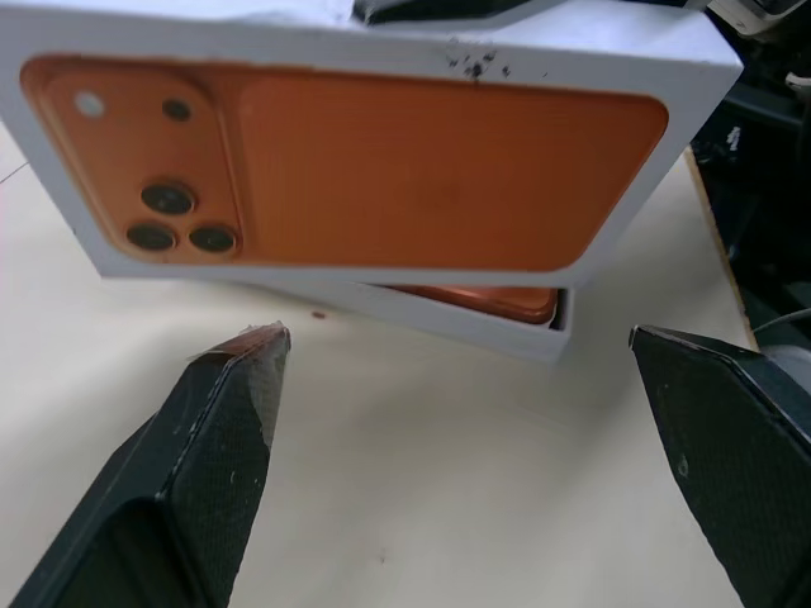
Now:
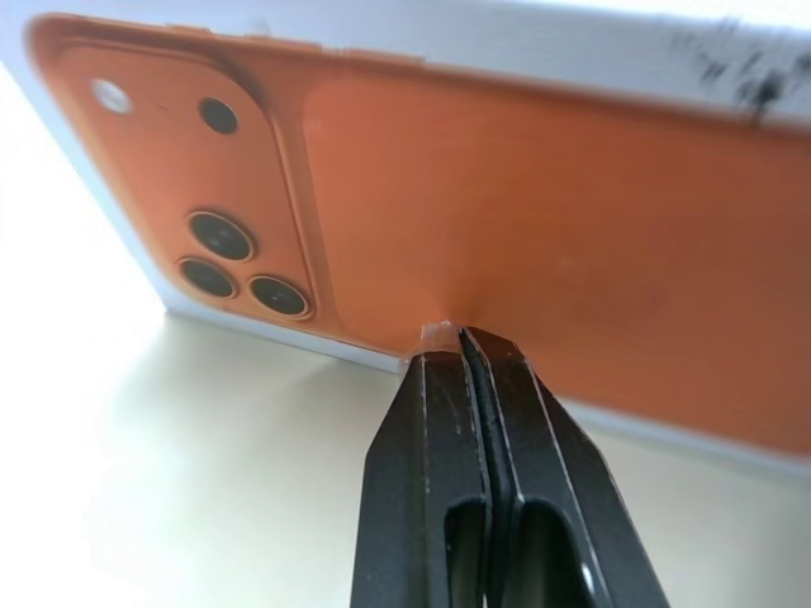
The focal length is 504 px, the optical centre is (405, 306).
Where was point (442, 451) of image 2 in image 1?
on the gripper
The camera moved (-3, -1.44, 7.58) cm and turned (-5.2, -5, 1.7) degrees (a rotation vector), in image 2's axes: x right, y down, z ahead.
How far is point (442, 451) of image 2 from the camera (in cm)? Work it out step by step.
In image 1: it moves with the camera, so can't triangulate
Depth by eye ≈ 6.1 cm
